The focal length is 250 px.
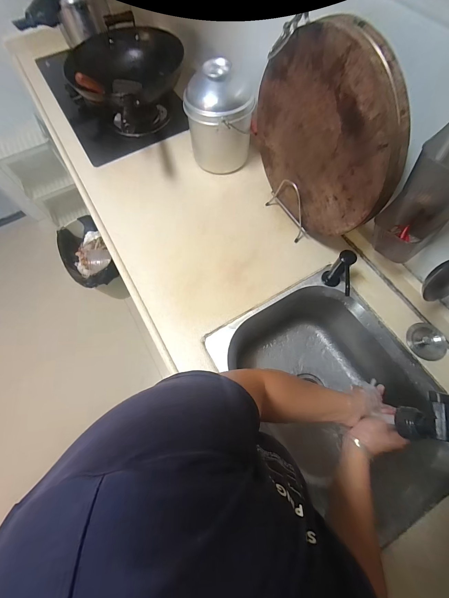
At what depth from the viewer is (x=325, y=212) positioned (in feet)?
1.886

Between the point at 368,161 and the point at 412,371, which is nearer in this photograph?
the point at 368,161

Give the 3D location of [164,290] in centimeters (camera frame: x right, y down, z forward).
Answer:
(-15.8, -2.3, 66.2)

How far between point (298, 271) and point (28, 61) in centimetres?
155.7

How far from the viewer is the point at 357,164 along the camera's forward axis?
442 millimetres

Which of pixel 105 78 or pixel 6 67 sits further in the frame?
pixel 6 67

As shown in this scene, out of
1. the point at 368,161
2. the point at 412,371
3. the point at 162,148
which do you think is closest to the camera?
the point at 368,161

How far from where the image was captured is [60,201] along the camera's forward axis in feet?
5.713

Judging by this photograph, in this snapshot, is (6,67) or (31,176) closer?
(6,67)

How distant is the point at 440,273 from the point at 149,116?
1013mm

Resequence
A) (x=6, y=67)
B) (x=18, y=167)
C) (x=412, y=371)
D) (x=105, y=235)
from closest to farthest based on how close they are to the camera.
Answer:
(x=412, y=371)
(x=105, y=235)
(x=6, y=67)
(x=18, y=167)

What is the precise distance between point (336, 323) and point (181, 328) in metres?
0.470

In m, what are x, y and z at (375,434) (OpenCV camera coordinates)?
(0.254, 0.229, 0.423)

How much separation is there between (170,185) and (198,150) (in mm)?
137

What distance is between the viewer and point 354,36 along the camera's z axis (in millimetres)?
358

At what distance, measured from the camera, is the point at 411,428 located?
38.3 cm

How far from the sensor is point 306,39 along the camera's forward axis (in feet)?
1.375

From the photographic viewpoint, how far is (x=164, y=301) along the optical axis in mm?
646

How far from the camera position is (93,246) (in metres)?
0.947

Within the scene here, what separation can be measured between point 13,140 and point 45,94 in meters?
0.511

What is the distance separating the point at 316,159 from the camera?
0.521 meters

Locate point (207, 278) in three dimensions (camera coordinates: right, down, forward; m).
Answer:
(-0.047, -0.055, 0.673)
